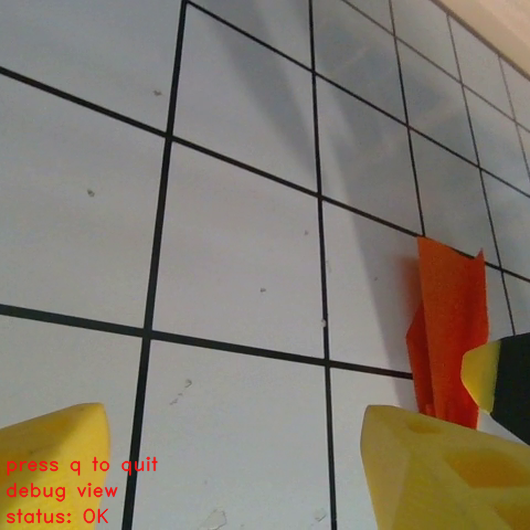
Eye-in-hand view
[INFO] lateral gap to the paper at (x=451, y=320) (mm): right: 142
